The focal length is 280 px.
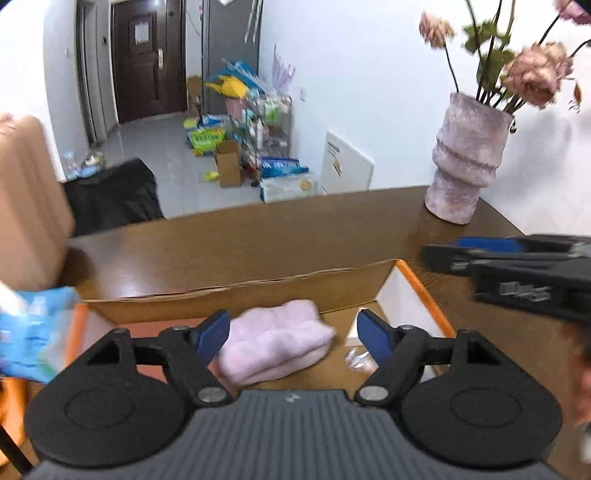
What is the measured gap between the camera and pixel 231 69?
6.645 feet

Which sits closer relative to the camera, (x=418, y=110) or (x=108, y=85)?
(x=418, y=110)

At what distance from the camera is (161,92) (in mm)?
3420

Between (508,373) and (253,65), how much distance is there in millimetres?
2915

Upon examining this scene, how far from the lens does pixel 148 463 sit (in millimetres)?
34

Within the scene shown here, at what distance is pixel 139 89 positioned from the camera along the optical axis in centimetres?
323.7

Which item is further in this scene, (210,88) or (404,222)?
(210,88)

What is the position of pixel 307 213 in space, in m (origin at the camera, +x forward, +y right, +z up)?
(0.458, 0.022, 0.055)

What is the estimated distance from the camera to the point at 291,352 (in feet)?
0.757

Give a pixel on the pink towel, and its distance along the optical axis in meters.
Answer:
(275, 340), 0.234 meters

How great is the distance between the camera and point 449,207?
46.1cm

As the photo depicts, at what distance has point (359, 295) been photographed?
30.4 centimetres

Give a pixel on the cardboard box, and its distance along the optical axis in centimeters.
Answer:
(417,292), 25.4 centimeters

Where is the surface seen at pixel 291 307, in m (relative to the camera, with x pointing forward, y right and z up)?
(0.262, -0.002, -0.058)

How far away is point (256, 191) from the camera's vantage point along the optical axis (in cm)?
196.0

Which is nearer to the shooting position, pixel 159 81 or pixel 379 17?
pixel 379 17

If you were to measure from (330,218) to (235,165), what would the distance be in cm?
160.8

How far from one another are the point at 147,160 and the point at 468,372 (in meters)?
2.908

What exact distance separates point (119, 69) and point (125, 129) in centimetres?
101.3

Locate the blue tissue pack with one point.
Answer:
(35, 329)
